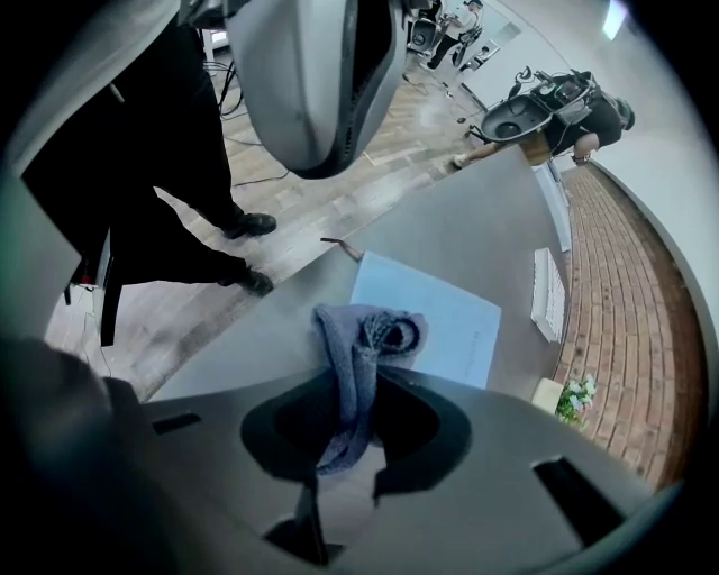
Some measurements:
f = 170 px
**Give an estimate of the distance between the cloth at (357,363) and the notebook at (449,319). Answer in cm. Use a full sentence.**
The straight-line distance between the cloth at (357,363) and the notebook at (449,319) is 12.0 centimetres.

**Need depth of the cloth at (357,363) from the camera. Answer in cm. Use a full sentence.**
The camera is separated from the cloth at (357,363) by 9.1 centimetres.

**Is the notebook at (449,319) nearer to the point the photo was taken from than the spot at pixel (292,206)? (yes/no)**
Yes.

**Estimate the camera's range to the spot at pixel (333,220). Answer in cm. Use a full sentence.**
The distance from the camera to the spot at pixel (333,220) is 92.7 centimetres.

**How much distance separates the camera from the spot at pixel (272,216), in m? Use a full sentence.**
From the lens, the spot at pixel (272,216) is about 0.816 metres away.

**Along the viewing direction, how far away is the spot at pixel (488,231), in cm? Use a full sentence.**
The distance between the lens and the spot at pixel (488,231) is 21.7 centimetres.

